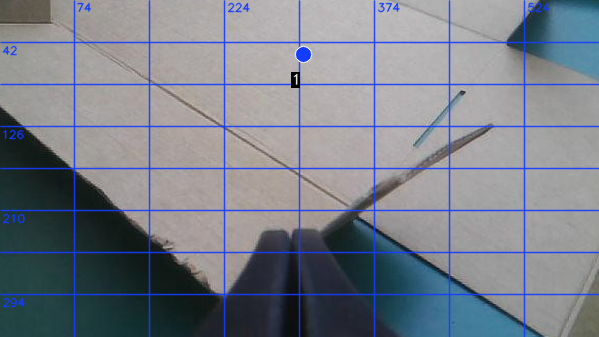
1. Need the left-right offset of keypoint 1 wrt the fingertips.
1.2cm to the right
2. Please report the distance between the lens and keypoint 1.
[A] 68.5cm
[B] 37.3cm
B
